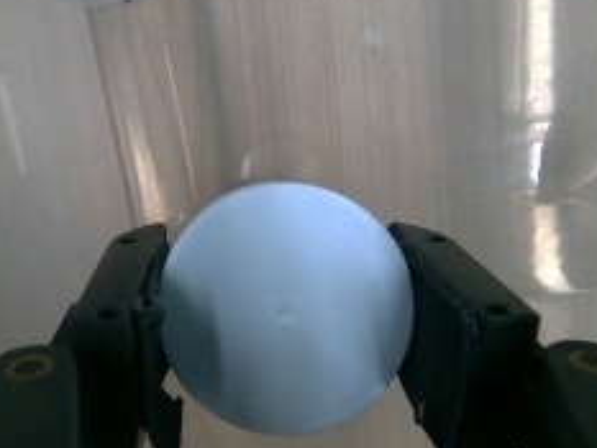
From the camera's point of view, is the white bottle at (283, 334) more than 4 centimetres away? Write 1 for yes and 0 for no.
1
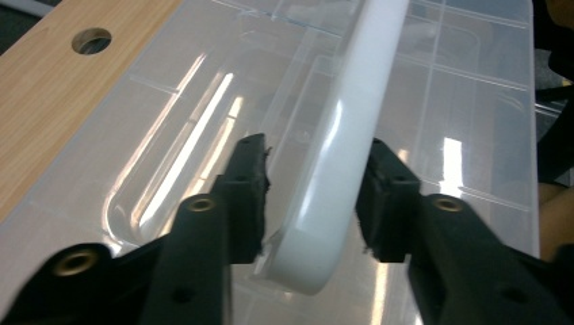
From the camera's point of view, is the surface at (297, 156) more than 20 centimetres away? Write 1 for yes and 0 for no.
1
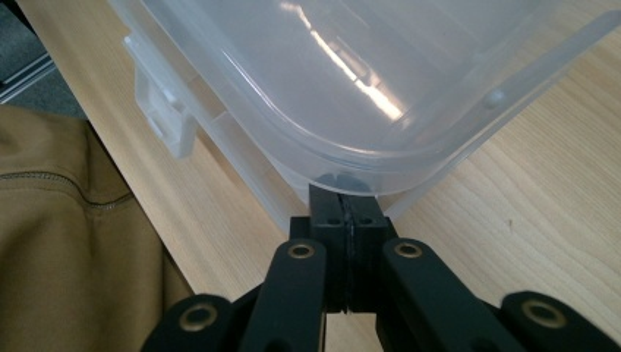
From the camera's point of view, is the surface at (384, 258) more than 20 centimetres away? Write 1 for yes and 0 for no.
0
